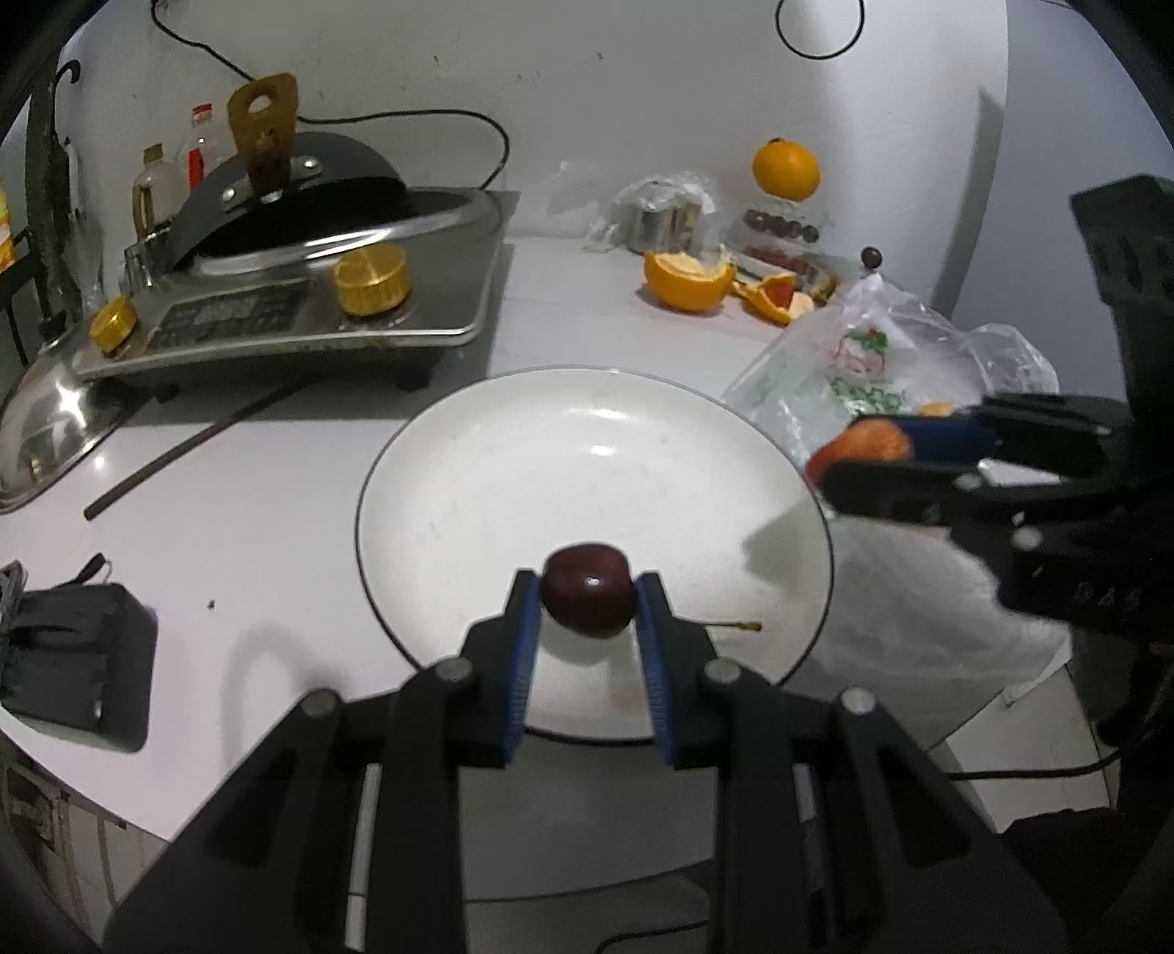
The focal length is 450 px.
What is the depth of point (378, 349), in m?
0.196
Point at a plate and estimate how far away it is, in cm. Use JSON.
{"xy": [513, 456], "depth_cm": 21.4}
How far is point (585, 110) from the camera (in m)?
0.480
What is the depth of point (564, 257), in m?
0.516
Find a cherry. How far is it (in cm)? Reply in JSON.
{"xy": [587, 599], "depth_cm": 11.1}
